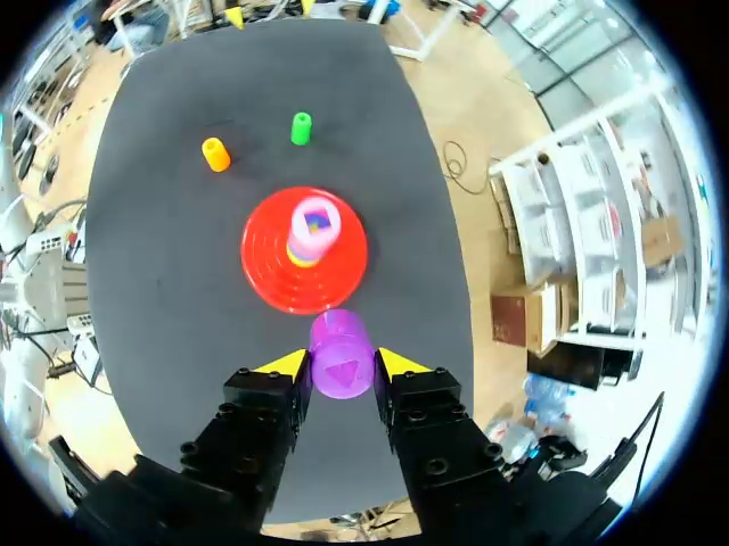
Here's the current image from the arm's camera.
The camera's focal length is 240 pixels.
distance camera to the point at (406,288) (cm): 36.1
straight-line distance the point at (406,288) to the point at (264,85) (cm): 43.5
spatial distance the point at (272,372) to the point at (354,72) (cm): 51.5
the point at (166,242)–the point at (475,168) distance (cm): 168.0
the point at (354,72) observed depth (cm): 36.6
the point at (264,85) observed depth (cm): 32.5
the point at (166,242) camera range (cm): 28.2
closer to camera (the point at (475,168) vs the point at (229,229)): point at (229,229)
